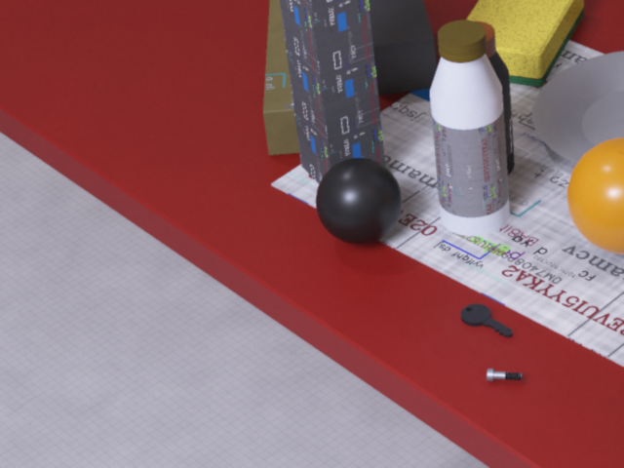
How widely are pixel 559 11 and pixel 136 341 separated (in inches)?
41.98

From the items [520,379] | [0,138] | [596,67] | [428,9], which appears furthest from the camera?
[0,138]

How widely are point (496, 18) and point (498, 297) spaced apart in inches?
11.41

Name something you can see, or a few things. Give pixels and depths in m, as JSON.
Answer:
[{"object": "box", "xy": [402, 46], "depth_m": 1.555}, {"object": "sponge", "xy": [529, 33], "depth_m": 1.570}]

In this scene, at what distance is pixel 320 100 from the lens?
1437 millimetres

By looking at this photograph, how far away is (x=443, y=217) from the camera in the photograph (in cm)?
144.3

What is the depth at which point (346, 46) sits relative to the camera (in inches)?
55.84

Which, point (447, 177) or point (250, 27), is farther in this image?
point (250, 27)

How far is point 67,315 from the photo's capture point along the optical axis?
2.596 m

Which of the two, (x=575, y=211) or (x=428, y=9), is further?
(x=428, y=9)

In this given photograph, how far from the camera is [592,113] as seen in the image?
1.525 m

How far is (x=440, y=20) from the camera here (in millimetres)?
1654

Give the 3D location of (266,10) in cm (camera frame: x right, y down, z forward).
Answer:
(-3.5, -17.3, 169.3)

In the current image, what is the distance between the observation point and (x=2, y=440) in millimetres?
2429

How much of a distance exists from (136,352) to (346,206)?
1.156m

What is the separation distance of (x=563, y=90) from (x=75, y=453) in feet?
3.357

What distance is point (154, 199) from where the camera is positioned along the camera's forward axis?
4.944 feet

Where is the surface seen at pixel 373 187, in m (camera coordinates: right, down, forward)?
(0.040, -0.030, 1.404)
